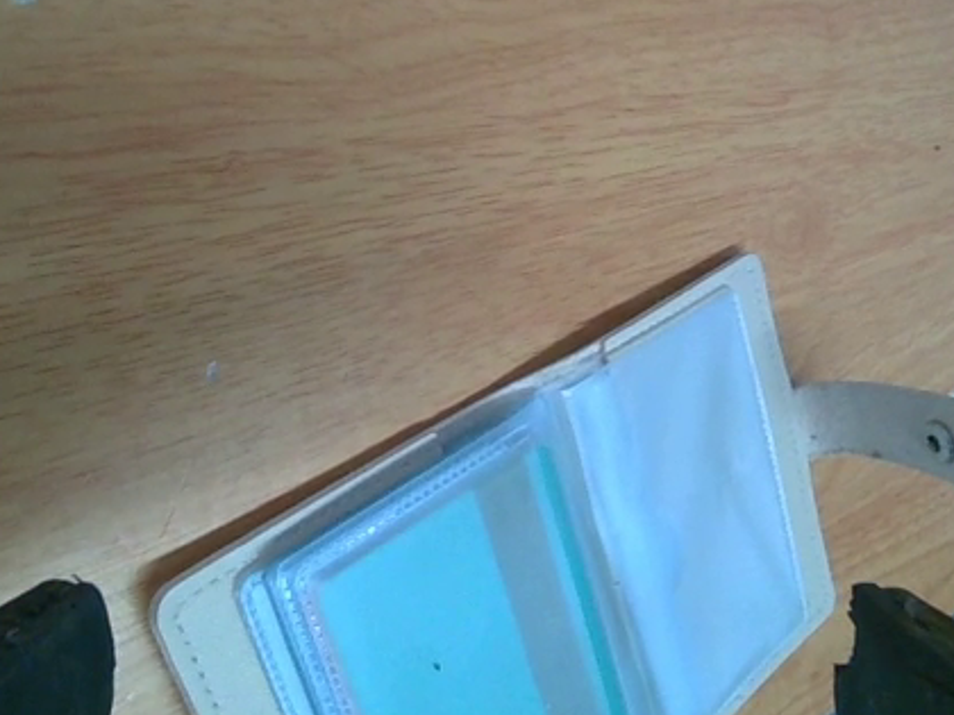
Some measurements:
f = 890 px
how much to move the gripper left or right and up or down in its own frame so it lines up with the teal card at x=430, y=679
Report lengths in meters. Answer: left by 0.008, down by 0.056
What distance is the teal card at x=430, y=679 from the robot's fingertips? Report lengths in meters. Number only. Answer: 0.071
